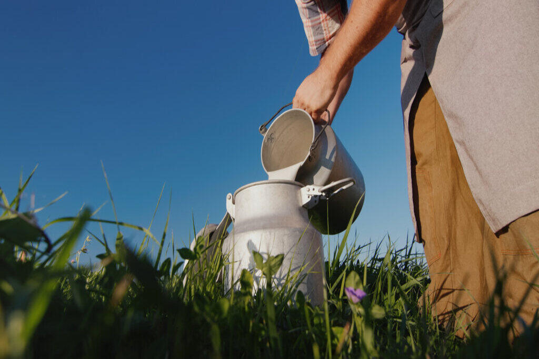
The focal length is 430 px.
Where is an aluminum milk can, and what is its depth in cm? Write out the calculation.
Location: (278, 233)
Edge pixels: (275, 286), (282, 180)
Size in pixels = sqrt((282 - 275)^2 + (286 - 180)^2) = 106 px
True size: about 28.2 cm
Depth = focal length * true size / size in pixels = 430 * 28.2 / 106 = 114.4 cm
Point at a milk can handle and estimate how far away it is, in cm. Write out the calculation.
Location: (336, 184)
Edge pixels: (320, 193), (355, 180)
Size in pixels = sqrt((355 - 320)^2 + (193 - 180)^2) = 37 px
True size: about 10.6 cm
Depth = focal length * true size / size in pixels = 430 * 10.6 / 37 = 123.2 cm
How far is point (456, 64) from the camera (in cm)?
110.5
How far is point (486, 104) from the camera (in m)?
1.02
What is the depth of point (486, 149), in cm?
101.1
